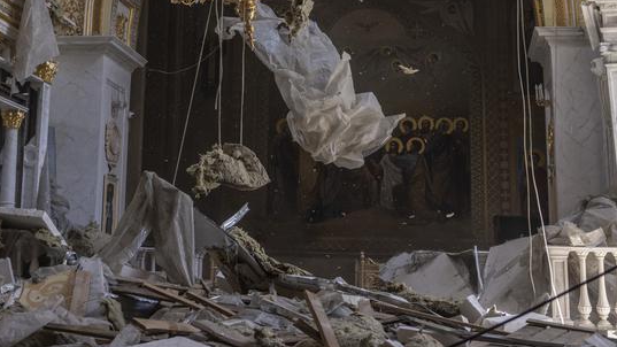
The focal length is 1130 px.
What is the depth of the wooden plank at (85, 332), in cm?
591.4
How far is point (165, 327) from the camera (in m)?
6.035
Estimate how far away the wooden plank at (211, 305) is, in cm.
704.7
